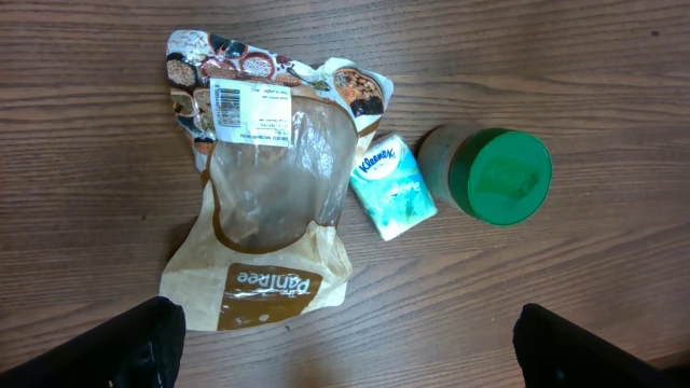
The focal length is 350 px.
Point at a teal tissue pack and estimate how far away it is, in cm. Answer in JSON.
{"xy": [386, 181], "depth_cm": 27.5}
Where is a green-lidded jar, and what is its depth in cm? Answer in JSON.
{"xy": [487, 170], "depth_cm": 23.0}
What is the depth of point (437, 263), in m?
0.337
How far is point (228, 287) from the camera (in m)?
0.253
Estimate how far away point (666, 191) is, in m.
0.381
